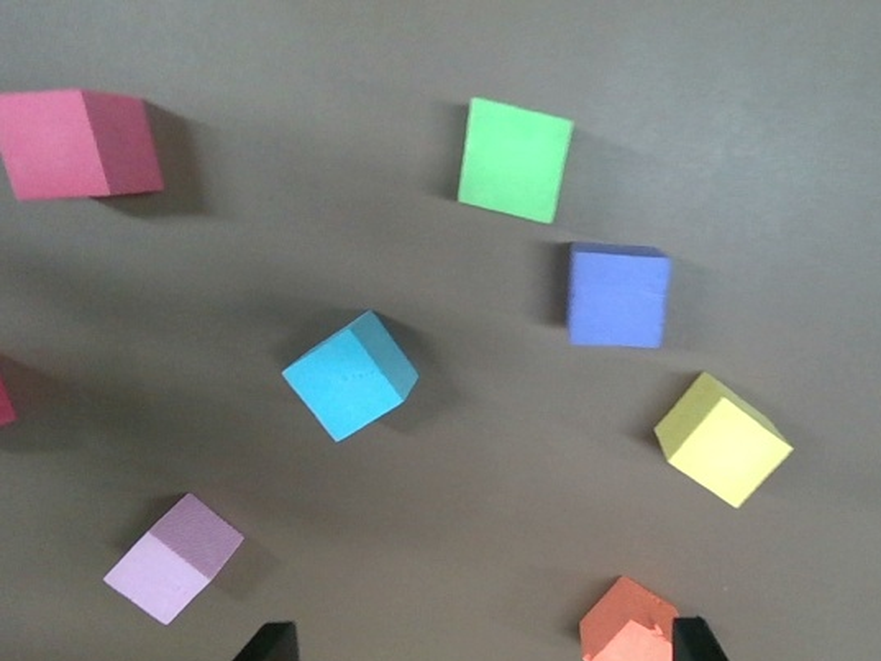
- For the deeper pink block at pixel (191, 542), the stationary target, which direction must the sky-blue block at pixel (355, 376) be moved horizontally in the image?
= left
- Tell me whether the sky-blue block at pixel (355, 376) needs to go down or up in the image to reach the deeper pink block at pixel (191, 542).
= down
